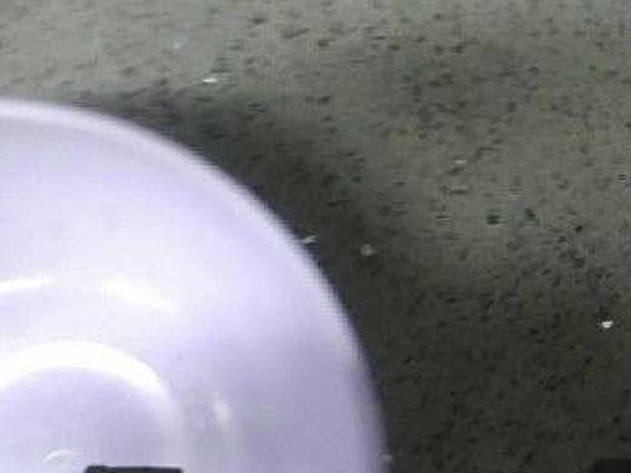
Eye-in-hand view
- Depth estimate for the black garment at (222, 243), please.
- I can't tell, because I don't see any black garment.
- Looking at this photo, what's the depth of pixel (62, 144)?
- Pixel (62, 144) sits about 16.6 centimeters away.
- How far apart are pixel (348, 348) and pixel (600, 150) in real space, point to point?
- Close to 9.7 centimeters.
- The lavender bowl at (50, 428) is less than 40 centimeters from camera, true?
- yes
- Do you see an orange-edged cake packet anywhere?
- no
